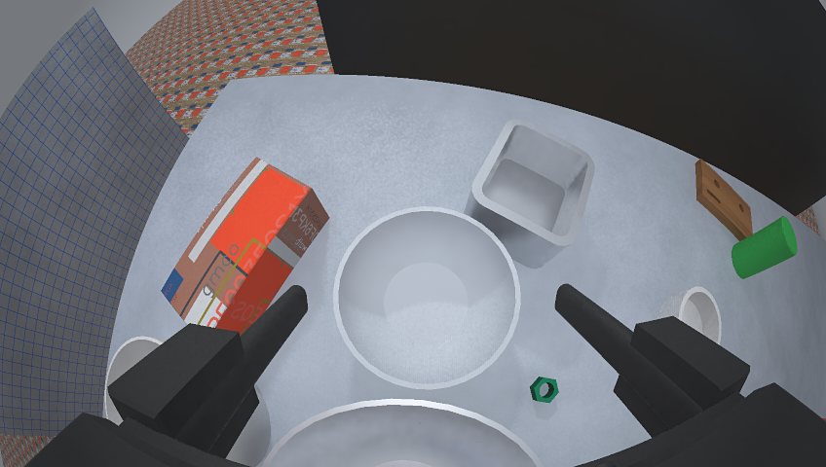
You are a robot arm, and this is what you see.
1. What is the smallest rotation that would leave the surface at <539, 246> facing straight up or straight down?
90°
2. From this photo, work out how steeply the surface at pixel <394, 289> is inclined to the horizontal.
0°
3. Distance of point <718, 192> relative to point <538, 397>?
12.5 inches
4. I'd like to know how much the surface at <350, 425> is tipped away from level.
50°
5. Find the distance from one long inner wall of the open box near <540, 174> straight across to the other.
2.3 inches
